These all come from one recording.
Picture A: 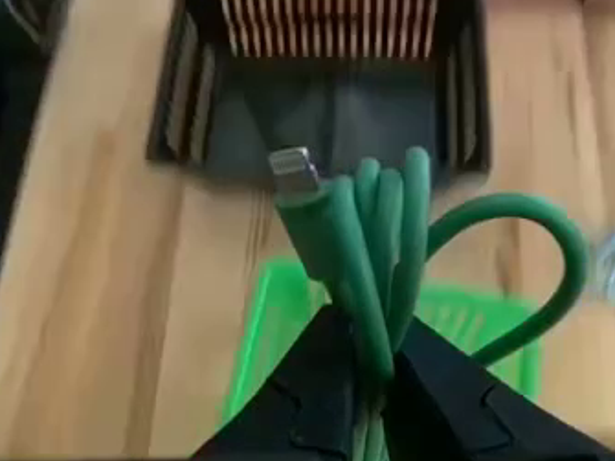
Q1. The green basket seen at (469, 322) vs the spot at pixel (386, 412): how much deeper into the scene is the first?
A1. 0.19 m

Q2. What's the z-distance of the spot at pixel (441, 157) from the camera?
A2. 0.31 m

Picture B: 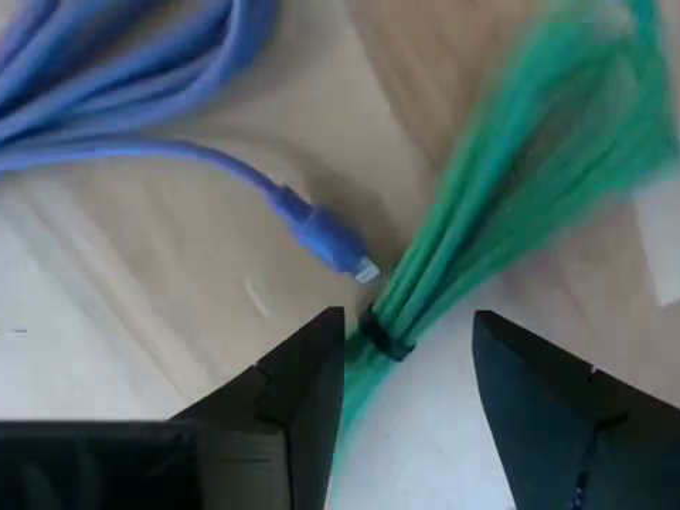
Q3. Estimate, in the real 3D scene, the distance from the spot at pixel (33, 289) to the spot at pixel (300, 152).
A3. 0.07 m

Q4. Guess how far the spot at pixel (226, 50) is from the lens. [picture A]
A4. 0.34 m

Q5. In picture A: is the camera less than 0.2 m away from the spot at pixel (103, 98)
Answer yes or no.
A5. No

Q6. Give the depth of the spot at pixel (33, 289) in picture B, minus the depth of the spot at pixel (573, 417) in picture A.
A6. -0.16 m

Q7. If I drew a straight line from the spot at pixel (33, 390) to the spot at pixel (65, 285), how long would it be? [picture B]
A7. 0.03 m

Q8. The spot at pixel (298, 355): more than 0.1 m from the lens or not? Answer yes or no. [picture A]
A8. No

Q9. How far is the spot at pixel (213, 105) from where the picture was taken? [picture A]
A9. 0.34 m

